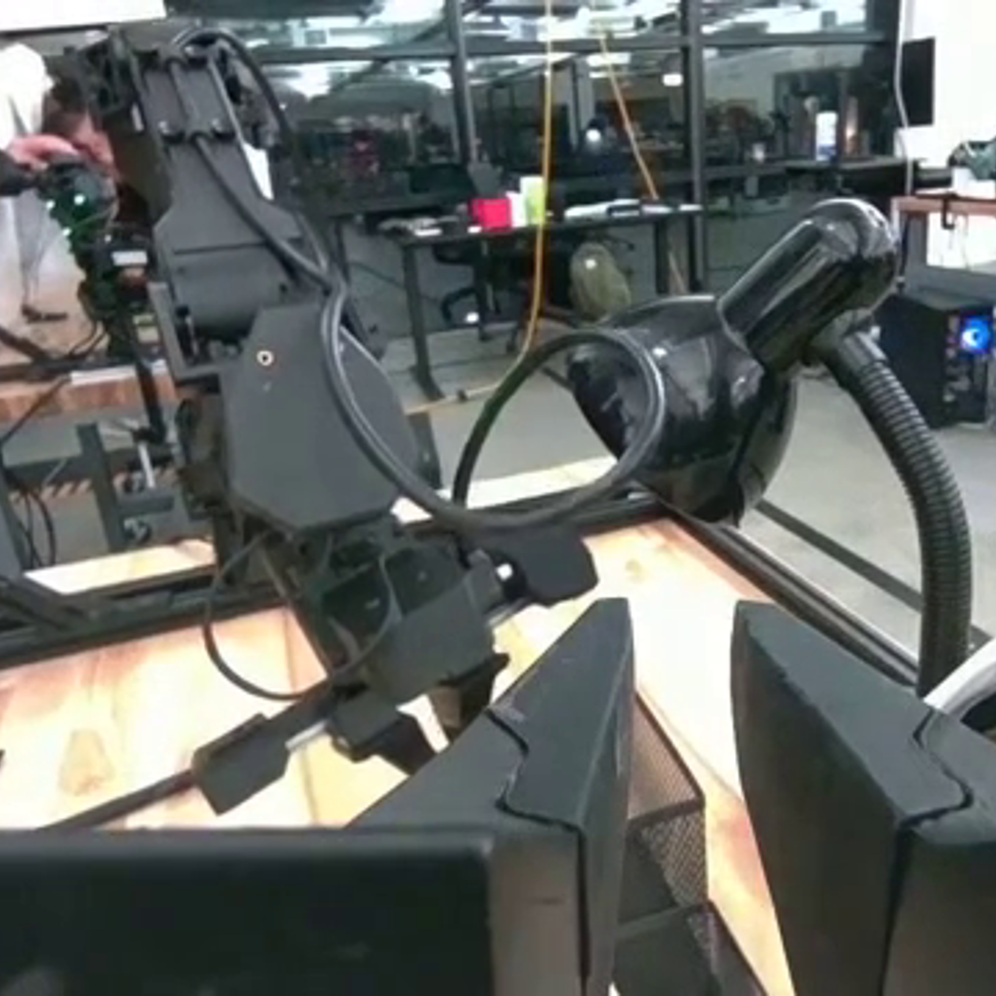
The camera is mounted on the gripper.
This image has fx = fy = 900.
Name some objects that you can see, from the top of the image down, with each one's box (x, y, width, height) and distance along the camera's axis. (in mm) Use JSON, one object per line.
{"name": "black monitor", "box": [896, 39, 39, 88], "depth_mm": 3610}
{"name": "black office chair", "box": [545, 119, 100, 205], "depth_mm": 3708}
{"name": "black office chair", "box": [409, 163, 122, 166], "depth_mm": 3890}
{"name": "black desk lamp", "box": [567, 199, 404, 493], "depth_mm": 431}
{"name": "black computer tower", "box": [877, 293, 119, 136], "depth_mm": 3312}
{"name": "black mesh tray", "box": [614, 700, 147, 296], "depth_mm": 348}

